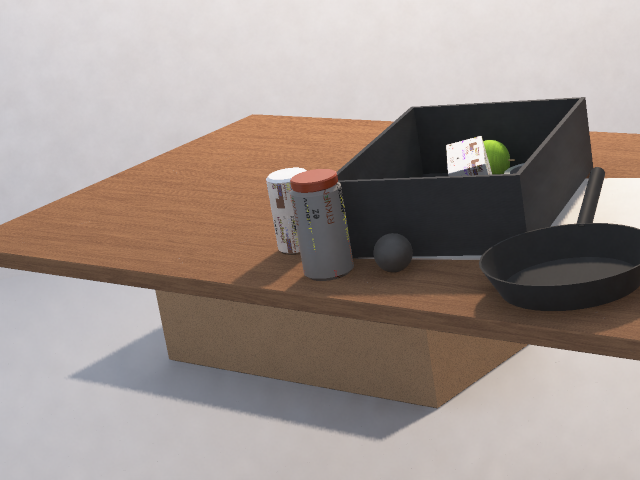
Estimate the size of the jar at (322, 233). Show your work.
Real size ≈ 16.0 cm
Edges: (312, 170), (330, 279)
Apparent size = √((330 − 312)² + (279 − 170)²) = 110 px
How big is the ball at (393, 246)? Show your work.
Real size ≈ 5.5 cm
Edges: (393, 233), (393, 271)
Apparent size = 271 − 233 = 38 px
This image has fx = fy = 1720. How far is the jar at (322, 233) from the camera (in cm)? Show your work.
Depth = focal length × real size ÷ apparent size = 1720 × 16.0 ÷ 110 = 250.2 cm
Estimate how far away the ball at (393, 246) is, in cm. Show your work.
Depth = focal length × real size ÷ apparent size = 1720 × 5.5 ÷ 38 = 248.9 cm
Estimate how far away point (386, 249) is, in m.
2.462
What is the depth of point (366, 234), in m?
2.554
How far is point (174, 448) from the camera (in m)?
3.776
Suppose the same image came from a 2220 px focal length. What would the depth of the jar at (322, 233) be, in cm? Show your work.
Depth = focal length × real size ÷ apparent size = 2220 × 16.0 ÷ 110 = 322.9 cm
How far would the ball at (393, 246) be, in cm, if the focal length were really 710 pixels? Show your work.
Depth = focal length × real size ÷ apparent size = 710 × 5.5 ÷ 38 = 102.8 cm
